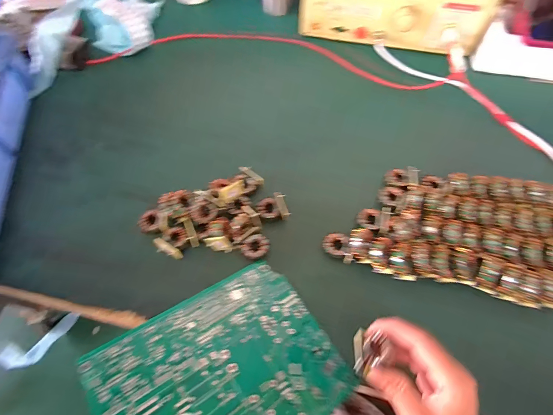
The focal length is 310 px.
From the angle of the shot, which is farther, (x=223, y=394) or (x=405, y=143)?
(x=405, y=143)

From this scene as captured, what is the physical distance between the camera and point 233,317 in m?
0.348

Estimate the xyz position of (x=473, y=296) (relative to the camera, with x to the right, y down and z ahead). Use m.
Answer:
(0.251, 0.113, 0.394)

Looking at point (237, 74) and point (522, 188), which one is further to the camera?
point (237, 74)

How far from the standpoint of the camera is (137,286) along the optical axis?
0.397 meters

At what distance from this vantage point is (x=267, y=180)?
0.776m

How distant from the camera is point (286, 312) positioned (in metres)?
0.365

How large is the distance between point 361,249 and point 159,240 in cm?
25.6

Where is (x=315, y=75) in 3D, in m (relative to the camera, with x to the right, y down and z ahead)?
(0.089, -0.299, 0.702)

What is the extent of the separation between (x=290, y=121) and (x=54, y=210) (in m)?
0.508

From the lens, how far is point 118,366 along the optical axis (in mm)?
294

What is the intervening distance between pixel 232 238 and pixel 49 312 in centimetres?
90.7

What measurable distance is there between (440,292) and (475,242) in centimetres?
8.0

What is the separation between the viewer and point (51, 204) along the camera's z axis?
42.4cm

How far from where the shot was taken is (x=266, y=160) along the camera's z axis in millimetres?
753

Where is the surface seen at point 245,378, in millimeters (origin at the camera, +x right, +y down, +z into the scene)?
(-31, 173, 313)

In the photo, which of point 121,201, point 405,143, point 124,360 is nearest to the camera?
point 124,360

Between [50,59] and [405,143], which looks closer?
[50,59]

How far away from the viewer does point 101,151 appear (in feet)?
1.640

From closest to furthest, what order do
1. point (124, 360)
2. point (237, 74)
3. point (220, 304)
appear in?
point (124, 360)
point (220, 304)
point (237, 74)

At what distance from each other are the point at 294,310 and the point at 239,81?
1.627ft

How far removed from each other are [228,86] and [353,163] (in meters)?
0.355

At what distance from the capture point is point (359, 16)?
558 millimetres
